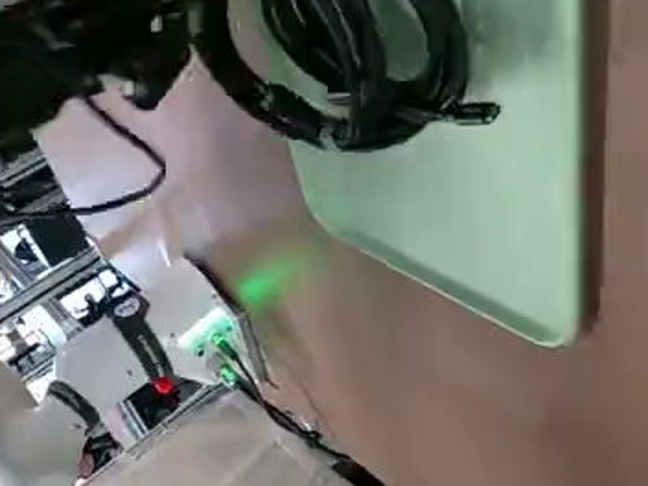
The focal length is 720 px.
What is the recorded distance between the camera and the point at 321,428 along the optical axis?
40.00 inches

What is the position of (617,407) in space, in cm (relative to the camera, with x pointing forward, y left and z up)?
(46.6, -19.1, -10.8)

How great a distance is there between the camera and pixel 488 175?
1.431ft

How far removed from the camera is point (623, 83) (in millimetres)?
333

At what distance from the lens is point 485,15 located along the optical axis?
0.371 meters

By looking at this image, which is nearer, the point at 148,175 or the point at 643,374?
the point at 643,374

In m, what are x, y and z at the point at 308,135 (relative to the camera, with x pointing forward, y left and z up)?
(0.397, 0.009, 0.059)

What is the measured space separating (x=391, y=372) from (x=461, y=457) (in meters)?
0.106

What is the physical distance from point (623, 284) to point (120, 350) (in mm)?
711

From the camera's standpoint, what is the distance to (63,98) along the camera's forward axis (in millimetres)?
338

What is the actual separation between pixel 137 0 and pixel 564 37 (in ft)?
0.677

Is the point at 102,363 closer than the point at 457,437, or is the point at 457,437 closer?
the point at 457,437

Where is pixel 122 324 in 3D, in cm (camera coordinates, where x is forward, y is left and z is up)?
(96.2, 27.5, -11.2)

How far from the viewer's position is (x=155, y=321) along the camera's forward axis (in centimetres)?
97.5

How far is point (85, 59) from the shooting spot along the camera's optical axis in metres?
0.336

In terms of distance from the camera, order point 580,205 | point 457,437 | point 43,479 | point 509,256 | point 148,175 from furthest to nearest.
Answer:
point 148,175, point 43,479, point 457,437, point 509,256, point 580,205

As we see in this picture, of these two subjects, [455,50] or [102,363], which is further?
[102,363]

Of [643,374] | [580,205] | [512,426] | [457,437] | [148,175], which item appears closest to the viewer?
[580,205]

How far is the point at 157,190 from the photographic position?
3.257 feet

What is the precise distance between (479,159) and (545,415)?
0.719 ft

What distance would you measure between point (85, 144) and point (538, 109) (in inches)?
37.32

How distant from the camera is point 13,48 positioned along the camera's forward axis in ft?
1.021

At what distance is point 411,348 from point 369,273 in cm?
8.4
